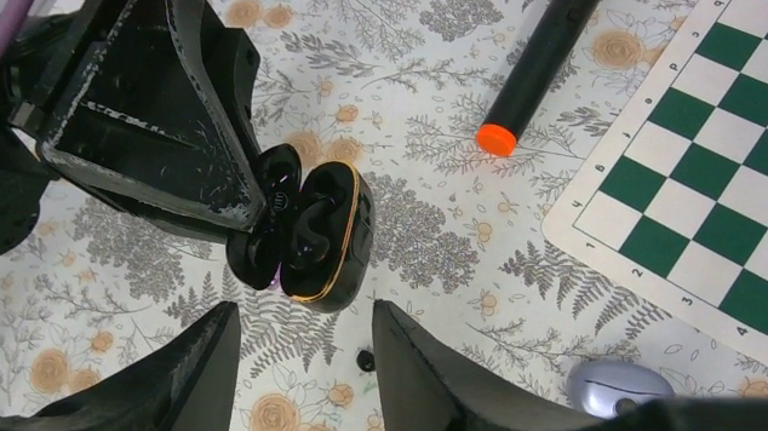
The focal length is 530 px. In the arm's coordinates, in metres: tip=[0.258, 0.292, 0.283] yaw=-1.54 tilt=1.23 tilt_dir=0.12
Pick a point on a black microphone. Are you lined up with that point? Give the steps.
Black microphone: at (568, 10)
Spot straight below the gripper: (389, 391)
Gap right in the image ≈ 0.166 m
Gap up in the image ≈ 0.300 m
Image right, in the arm's axes = (cos(yaw), sin(yaw)) = (cos(-1.54), sin(-1.54)) = (0.031, -1.000)
Image up, in the arm's axes = (-sin(yaw), cos(yaw)) = (1.000, 0.031)
Move = gap right * image right + gap up * image up = 0.166 * (0.031, -1.000) + 0.300 * (1.000, 0.031) = (0.305, -0.157) m
New position = tip + move = (0.258, 0.292) + (0.305, -0.157) = (0.563, 0.135) m
Distance to move = sqrt(0.305^2 + (-0.157)^2) = 0.343 m
Lined up (within 0.02 m)? 0.343 >= 0.02, so no
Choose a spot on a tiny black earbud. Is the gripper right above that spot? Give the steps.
Tiny black earbud: at (308, 240)
Spot straight below the gripper: (389, 391)
Gap right in the image ≈ -0.003 m
Gap up in the image ≈ 0.027 m
Image right, in the arm's axes = (cos(yaw), sin(yaw)) = (cos(-1.54), sin(-1.54)) = (0.031, -1.000)
Image up, in the arm's axes = (-sin(yaw), cos(yaw)) = (1.000, 0.031)
Move = gap right * image right + gap up * image up = -0.003 * (0.031, -1.000) + 0.027 * (1.000, 0.031) = (0.027, 0.004) m
New position = tip + move = (0.258, 0.292) + (0.027, 0.004) = (0.285, 0.296) m
Distance to move = sqrt(0.027^2 + 0.004^2) = 0.027 m
Lined up (within 0.02 m)? 0.027 >= 0.02, so no
